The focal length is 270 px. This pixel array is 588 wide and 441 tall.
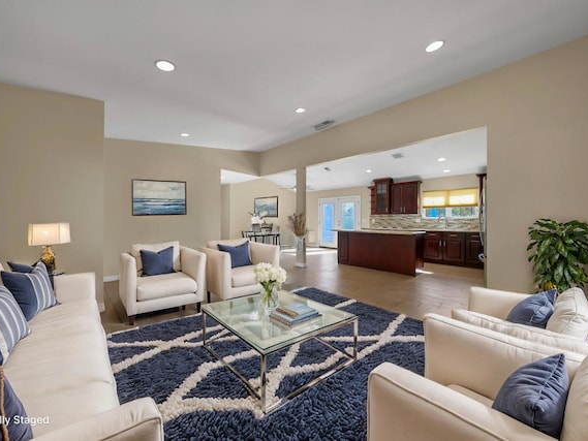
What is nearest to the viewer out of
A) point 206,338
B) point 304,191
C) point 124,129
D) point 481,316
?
point 481,316

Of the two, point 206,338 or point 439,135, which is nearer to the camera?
point 206,338

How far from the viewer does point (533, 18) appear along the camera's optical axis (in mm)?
2349

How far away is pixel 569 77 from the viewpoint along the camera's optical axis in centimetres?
279

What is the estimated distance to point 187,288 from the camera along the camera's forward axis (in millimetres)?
3127

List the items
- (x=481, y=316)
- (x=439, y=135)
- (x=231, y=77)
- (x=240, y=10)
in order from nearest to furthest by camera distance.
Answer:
(x=481, y=316) → (x=240, y=10) → (x=231, y=77) → (x=439, y=135)

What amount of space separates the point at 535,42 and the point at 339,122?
263cm

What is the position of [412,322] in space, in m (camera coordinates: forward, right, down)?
(2.99, 1.28, 1.10)

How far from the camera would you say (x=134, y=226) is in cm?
524

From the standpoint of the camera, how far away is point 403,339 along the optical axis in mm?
2589

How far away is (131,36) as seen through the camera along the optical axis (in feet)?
7.47

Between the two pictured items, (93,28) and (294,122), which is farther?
(294,122)

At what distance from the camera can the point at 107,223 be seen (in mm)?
4986

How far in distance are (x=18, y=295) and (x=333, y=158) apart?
459 cm

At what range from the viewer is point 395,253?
5.75 m

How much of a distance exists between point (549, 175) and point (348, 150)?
106 inches

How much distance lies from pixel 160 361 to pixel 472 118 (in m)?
4.20

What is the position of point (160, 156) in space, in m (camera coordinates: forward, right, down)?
(5.48, -2.73, -1.31)

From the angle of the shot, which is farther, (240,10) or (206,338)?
(206,338)

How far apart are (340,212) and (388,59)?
7.23 meters

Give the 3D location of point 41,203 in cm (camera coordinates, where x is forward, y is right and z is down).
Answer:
(318, -304, -20)

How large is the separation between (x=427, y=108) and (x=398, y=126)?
17.3 inches

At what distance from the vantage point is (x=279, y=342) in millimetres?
1761
